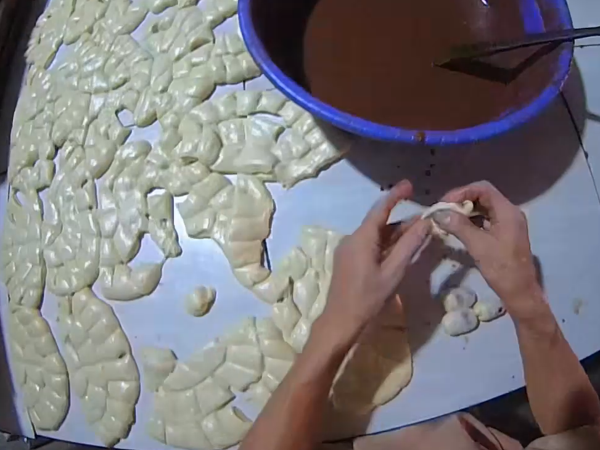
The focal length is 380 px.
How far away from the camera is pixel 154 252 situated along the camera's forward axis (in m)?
0.499

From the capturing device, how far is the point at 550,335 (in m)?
0.302

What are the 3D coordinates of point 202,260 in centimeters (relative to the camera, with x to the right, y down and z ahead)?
(-13.0, 4.9, 49.5)

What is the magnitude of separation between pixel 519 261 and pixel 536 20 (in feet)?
1.133

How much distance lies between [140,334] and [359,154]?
1.286 ft

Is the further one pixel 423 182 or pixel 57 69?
pixel 57 69

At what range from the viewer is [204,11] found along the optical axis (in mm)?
558

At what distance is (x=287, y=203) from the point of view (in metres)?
0.493

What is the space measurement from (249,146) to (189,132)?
95 millimetres

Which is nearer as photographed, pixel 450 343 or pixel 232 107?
pixel 450 343

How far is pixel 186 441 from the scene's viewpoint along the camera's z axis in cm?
45.2

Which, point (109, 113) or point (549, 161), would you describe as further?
point (109, 113)

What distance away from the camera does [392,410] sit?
1.413 feet

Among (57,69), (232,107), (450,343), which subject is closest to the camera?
(450,343)

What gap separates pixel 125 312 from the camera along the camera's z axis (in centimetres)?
49.0

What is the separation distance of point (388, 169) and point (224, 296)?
271 mm

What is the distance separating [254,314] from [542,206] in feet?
1.366

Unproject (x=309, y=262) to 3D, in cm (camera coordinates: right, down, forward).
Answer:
(1.1, 4.7, 47.4)

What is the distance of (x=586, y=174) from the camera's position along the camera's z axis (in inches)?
17.69

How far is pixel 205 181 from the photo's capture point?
0.506 meters

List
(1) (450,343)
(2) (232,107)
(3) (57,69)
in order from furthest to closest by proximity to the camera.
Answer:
(3) (57,69)
(2) (232,107)
(1) (450,343)

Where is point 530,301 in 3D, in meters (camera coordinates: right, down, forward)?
(0.213, 0.079, 0.305)

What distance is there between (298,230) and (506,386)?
349mm
